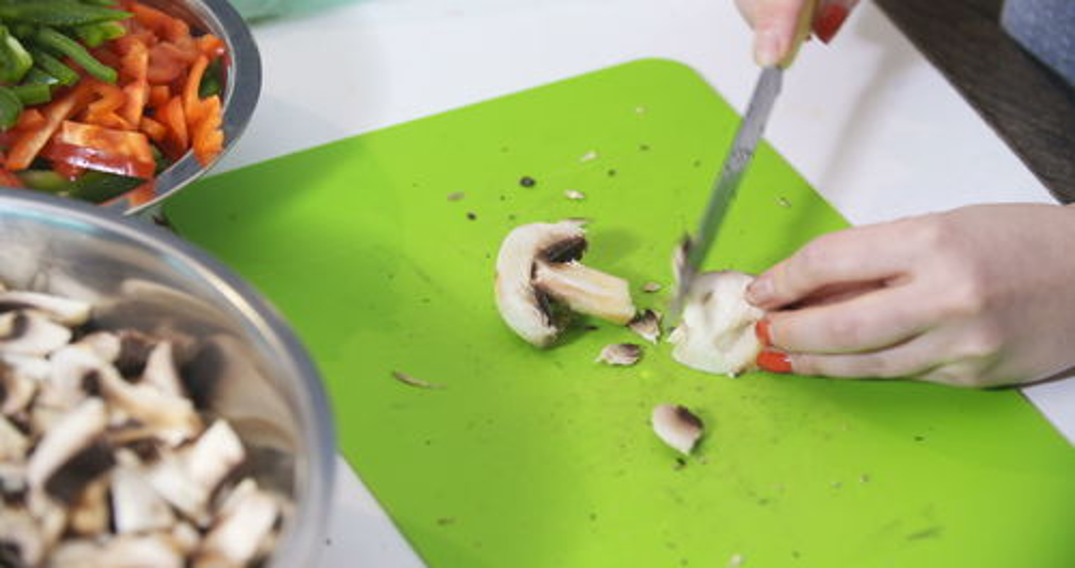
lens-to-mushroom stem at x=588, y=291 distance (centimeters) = 78.0
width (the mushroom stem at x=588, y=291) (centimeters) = 1.9
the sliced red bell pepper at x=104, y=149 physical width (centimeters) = 1.7
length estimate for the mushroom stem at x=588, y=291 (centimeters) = 4.4
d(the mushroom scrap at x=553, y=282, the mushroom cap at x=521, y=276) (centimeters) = 1.4
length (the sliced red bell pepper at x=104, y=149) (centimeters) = 4.3
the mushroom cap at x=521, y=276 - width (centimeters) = 4.6
